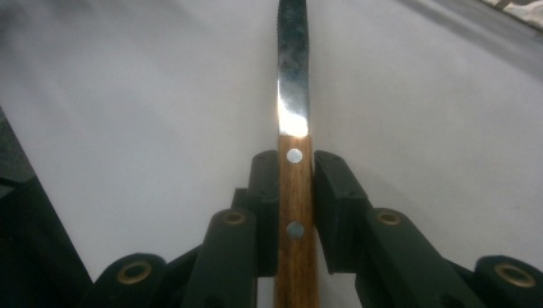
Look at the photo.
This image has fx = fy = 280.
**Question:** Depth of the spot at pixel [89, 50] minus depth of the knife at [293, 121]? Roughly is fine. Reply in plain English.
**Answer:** The spot at pixel [89, 50] sits deeper in the scene than the knife at [293, 121], by 7cm.

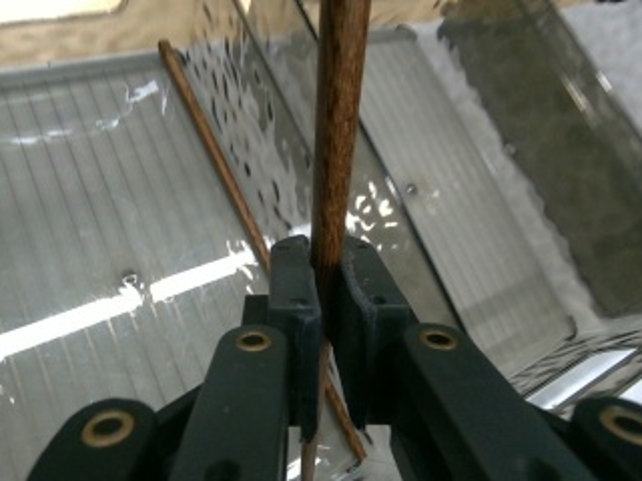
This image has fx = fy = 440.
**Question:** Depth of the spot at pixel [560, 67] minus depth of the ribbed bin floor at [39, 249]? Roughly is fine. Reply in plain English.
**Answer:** The spot at pixel [560, 67] sits deeper in the scene than the ribbed bin floor at [39, 249], by 9cm.

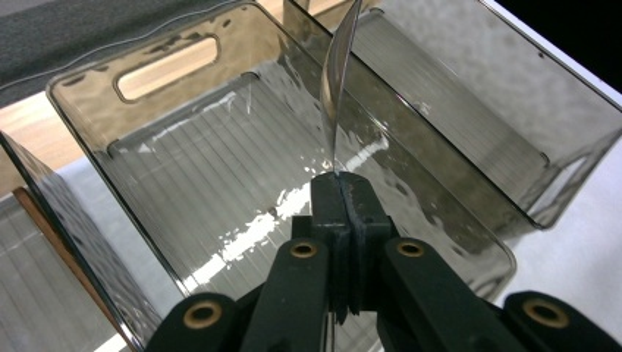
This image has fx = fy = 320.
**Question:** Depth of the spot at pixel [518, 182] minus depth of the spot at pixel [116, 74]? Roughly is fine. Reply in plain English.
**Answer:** The spot at pixel [518, 182] sits deeper in the scene than the spot at pixel [116, 74], by 9cm.

